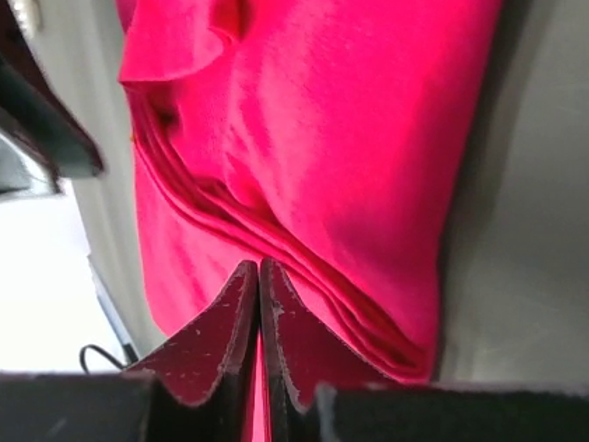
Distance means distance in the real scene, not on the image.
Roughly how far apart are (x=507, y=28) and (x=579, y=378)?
0.215 ft

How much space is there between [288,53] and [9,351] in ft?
3.095

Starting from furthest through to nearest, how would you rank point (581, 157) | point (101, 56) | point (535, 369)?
1. point (101, 56)
2. point (535, 369)
3. point (581, 157)

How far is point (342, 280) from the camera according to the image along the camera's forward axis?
15.0 cm

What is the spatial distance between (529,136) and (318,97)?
49 millimetres

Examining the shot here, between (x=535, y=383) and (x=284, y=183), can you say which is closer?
(x=535, y=383)

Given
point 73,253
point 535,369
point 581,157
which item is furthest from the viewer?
point 73,253

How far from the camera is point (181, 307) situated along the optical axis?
0.302m

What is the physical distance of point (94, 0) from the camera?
1.041ft

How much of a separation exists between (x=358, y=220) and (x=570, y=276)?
48mm

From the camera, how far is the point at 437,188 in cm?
11.4

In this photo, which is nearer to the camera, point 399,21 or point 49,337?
point 399,21

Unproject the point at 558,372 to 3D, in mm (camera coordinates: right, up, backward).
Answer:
(51, -29, -109)

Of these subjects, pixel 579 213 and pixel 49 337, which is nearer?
pixel 579 213

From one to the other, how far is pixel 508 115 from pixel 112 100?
315 millimetres

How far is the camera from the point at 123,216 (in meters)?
0.474

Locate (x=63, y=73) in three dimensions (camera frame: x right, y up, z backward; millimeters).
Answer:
(-215, 137, -493)

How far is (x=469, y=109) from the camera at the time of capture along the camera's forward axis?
4.00 inches

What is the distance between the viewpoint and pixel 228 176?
0.185 m

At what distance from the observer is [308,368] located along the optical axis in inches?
3.10

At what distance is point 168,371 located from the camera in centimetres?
7.6

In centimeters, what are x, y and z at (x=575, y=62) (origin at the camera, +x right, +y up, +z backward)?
(4.3, 2.4, -8.4)

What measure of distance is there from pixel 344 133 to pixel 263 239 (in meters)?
0.065
